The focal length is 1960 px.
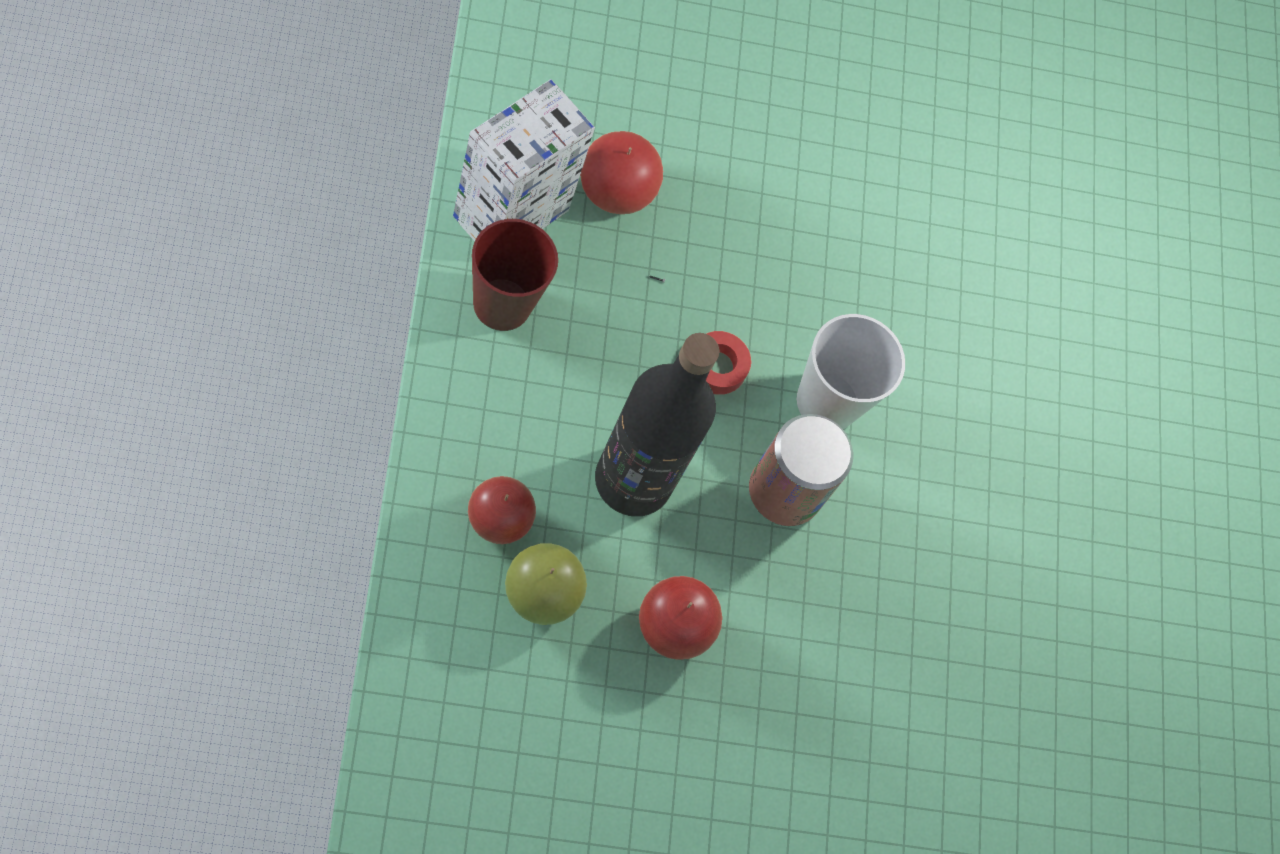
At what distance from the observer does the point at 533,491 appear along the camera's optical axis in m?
1.838

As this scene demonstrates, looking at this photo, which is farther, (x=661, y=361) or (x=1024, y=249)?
(x=1024, y=249)

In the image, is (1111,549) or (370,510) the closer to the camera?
(1111,549)

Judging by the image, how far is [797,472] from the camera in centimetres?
177.3

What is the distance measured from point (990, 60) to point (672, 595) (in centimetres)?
74.7

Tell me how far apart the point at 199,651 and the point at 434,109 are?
0.927 meters

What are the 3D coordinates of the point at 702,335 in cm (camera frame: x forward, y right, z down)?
(159.2, 5.1, -7.4)

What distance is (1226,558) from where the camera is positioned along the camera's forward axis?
1946 millimetres

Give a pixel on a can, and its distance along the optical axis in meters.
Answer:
(800, 470), 1.775 meters

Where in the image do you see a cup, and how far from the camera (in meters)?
(850,369), 1.920 meters

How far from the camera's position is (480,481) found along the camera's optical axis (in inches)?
72.11

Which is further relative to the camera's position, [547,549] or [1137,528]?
[1137,528]

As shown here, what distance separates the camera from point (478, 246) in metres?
1.820

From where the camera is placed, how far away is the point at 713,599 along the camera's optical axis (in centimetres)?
176.6

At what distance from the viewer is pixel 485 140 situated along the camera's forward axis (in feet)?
5.837

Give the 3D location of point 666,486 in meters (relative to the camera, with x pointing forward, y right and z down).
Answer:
(1.782, 0.024, 0.054)

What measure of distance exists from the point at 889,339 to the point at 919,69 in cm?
39.4

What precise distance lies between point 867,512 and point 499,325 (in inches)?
15.65

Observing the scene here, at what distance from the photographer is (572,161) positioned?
183.9cm
